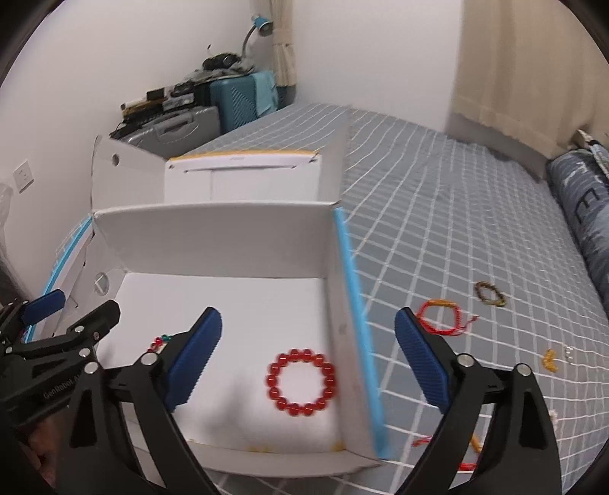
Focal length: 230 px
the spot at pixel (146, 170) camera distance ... 352 mm
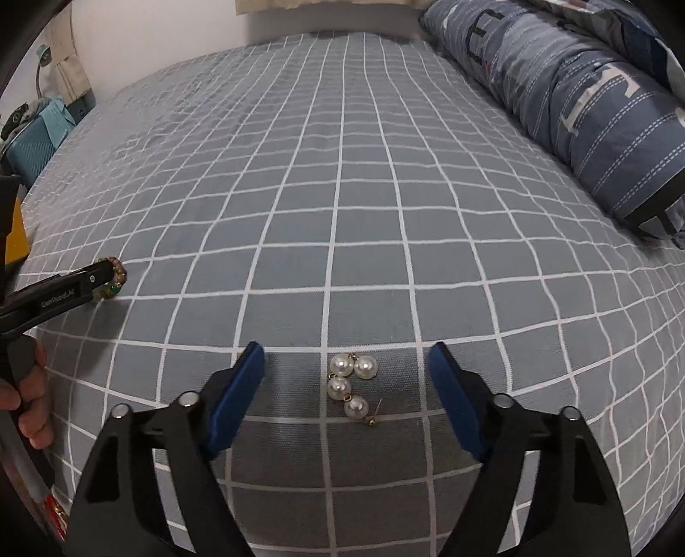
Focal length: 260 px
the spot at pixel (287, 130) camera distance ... 294 mm
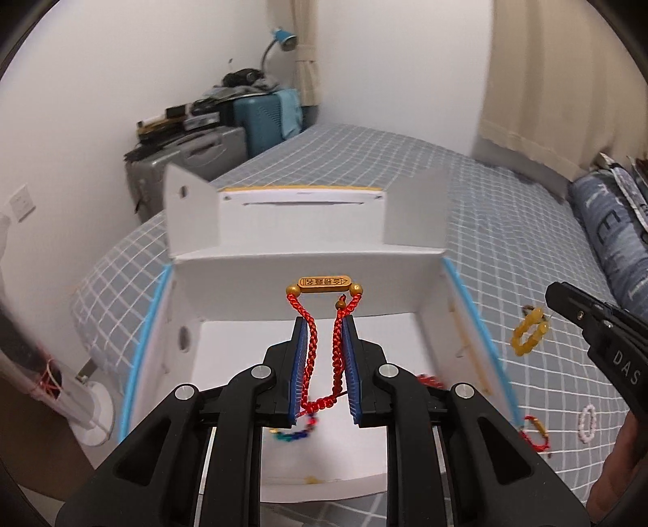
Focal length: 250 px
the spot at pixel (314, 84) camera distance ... 995 mm
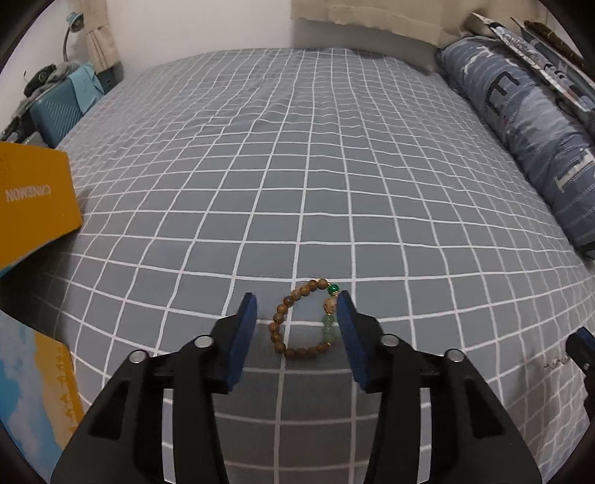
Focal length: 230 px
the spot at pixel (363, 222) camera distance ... 224 mm
